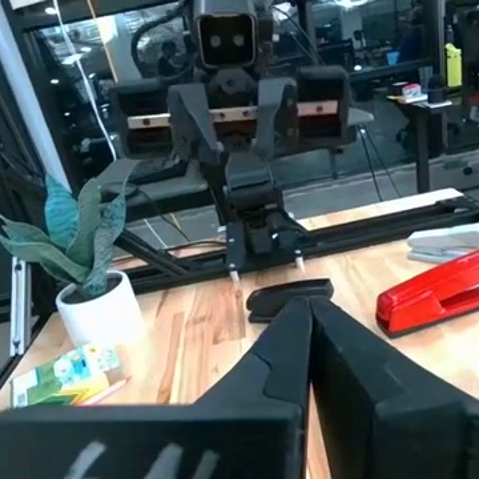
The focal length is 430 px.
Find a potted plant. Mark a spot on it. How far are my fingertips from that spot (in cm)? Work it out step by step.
Where the fingertips would meet: at (313, 313), depth ≈ 10.9 cm
Potted plant: at (69, 250), depth ≈ 51.3 cm
Forward = object depth - fingertip depth = 51.3 - 10.9 = 40.4 cm
Right of the fingertips ≈ -25.3 cm
Down from the fingertips ≈ -0.6 cm
Straight-line distance = √(forward² + right² + down²) = √(40.4² + (-25.3)² + (-0.6)²) = 47.7 cm
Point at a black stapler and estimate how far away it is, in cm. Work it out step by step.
Position in the image: (268, 300)
Edges: (248, 309), (332, 290)
Size in pixels = √((332 - 248)² + (309 - 290)²) = 86 px
Real size ≈ 11.3 cm
Distance = focal length · real size / size in pixels = 430 · 11.3 / 86 = 56.5 cm
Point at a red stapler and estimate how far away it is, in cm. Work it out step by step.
Position in the image: (459, 286)
Edges: (436, 267), (454, 317)
Size in pixels = √((454 - 436)² + (317 - 267)²) = 53 px
Real size ≈ 6.0 cm
Distance = focal length · real size / size in pixels = 430 · 6.0 / 53 = 48.7 cm
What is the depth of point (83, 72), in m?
3.364
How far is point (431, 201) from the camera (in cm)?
81.7
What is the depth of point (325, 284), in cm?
52.5
